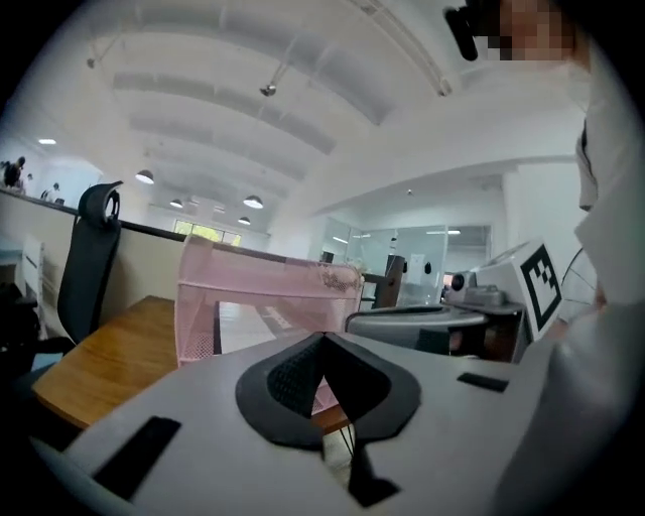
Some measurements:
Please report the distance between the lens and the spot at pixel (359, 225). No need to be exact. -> 14 feet
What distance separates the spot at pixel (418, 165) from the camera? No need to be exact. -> 5 feet
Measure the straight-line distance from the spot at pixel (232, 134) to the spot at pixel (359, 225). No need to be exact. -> 13 feet
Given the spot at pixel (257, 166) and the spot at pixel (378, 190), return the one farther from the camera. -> the spot at pixel (257, 166)
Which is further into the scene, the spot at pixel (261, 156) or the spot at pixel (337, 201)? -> the spot at pixel (261, 156)
